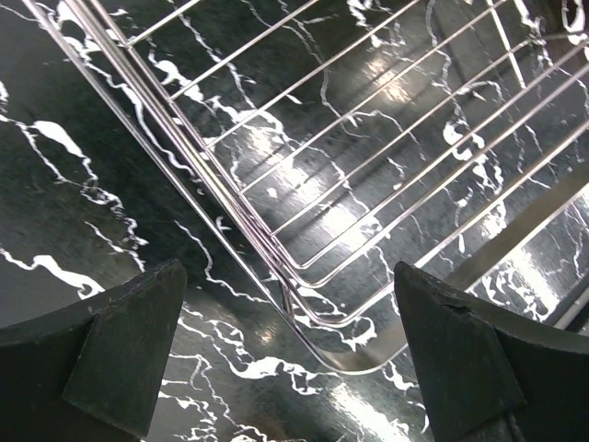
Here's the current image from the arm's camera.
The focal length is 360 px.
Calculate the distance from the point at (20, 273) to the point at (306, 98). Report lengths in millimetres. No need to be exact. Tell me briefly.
193 mm or so.
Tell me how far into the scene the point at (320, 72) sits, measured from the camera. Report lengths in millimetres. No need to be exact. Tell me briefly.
224 mm from the camera.
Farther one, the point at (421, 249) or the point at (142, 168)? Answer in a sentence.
That's the point at (421, 249).
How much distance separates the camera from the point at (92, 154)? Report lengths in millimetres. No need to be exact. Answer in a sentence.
I'd estimate 197 mm.
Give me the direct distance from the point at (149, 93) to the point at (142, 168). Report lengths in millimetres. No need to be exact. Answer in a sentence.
That's roughly 42 mm.
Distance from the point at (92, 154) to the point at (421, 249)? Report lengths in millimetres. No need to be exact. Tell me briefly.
Roughly 226 mm in a straight line.
